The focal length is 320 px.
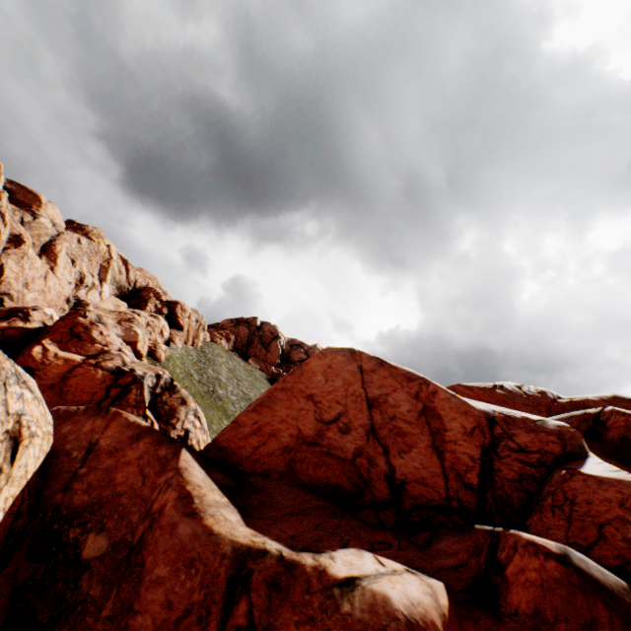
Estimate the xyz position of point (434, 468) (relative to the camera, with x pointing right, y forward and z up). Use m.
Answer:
(6.54, 17.38, -8.44)

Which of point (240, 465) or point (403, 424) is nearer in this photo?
point (240, 465)

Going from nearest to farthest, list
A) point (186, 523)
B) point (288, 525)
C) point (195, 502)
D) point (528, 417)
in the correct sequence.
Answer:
point (186, 523) → point (195, 502) → point (288, 525) → point (528, 417)

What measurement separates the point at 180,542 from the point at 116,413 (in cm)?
762

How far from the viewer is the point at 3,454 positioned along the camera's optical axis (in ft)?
30.3

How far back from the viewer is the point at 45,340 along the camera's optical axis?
1680cm

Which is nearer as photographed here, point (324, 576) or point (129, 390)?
point (324, 576)

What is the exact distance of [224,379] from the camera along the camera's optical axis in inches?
1928

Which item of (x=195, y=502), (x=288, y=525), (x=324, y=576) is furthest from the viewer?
(x=288, y=525)

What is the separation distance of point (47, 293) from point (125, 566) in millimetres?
22152

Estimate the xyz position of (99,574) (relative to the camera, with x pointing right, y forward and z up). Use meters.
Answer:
(-6.42, 9.36, -7.68)

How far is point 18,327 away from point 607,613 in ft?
86.6

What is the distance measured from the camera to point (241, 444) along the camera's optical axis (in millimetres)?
17969

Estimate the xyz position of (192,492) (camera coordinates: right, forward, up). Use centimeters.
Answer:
(-405, 1041, -584)

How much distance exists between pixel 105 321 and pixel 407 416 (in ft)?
96.2

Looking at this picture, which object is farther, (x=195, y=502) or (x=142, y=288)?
(x=142, y=288)

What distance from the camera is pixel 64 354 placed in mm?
16484

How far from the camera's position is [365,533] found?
1138cm

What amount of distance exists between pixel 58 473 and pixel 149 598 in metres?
6.52

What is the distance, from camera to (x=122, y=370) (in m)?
17.6

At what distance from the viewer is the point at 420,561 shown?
416 inches

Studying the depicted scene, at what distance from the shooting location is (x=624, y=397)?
2488 cm

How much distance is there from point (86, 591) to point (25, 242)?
72.1 ft
